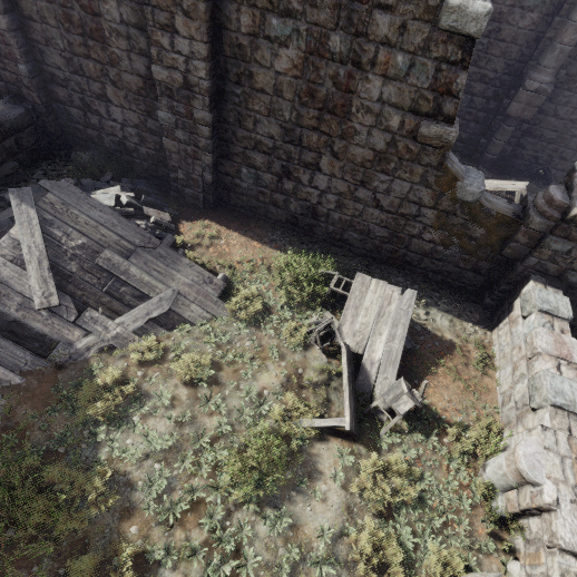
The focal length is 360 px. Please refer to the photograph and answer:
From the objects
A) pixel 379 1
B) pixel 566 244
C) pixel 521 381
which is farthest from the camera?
pixel 566 244

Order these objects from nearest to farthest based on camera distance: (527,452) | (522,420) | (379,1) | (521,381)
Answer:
(527,452), (379,1), (522,420), (521,381)

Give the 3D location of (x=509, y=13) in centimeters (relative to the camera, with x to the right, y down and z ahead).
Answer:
(774, -958, 1260)

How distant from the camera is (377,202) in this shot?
8.91m

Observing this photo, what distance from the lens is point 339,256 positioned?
10.1m

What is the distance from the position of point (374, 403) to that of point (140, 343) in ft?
15.8

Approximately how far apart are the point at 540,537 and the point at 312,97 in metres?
8.92

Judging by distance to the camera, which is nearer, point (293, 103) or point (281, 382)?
point (281, 382)

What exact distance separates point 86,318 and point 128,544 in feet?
13.2

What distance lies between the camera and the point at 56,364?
6.71 metres

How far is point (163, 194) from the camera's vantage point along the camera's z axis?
34.9 feet

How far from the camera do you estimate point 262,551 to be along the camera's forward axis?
5.25 meters

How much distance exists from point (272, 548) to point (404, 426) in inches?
131

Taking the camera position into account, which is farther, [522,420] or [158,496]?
[522,420]

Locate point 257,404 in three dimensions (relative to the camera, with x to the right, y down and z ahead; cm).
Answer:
(-58, 223, 674)

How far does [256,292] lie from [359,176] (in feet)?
12.1

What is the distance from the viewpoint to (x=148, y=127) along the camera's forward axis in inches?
380

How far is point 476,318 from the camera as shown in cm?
939

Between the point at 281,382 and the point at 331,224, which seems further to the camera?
the point at 331,224

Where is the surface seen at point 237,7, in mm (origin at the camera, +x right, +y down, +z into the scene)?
(-947, -5293, 6972)

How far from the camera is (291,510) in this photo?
5677 millimetres

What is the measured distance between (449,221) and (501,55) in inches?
374

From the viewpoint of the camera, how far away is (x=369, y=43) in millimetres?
6662
